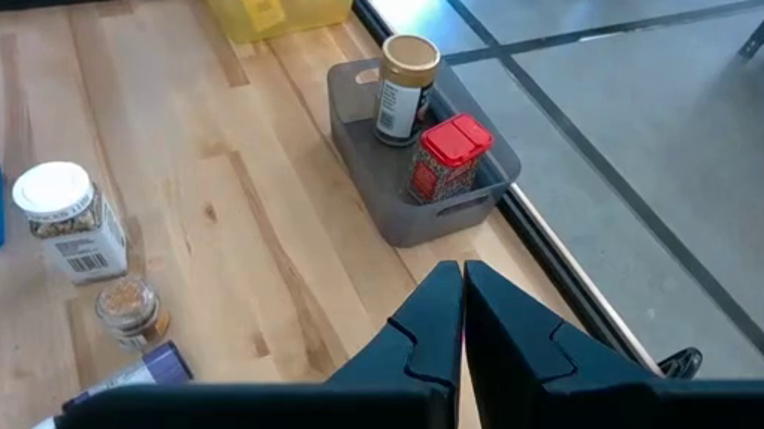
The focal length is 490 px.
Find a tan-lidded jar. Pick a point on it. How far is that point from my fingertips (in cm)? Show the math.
Where the fingertips would meet: at (471, 288), depth ≈ 10.9 cm
Tan-lidded jar: at (408, 51), depth ≈ 48.5 cm
Forward = object depth - fingertip depth = 48.5 - 10.9 = 37.6 cm
Right of the fingertips ≈ -2.6 cm
Down from the fingertips ≈ -17.2 cm
Total distance = sqrt(forward^2 + right^2 + down^2) = sqrt(37.6^2 + (-2.6)^2 + (-17.2)^2) = 41.4 cm
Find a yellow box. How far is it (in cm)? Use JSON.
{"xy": [316, 5], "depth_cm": 63.6}
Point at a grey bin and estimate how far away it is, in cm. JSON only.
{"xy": [413, 221], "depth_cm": 44.5}
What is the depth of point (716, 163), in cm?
206.6
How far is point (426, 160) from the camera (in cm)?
47.2
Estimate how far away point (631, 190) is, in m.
1.862
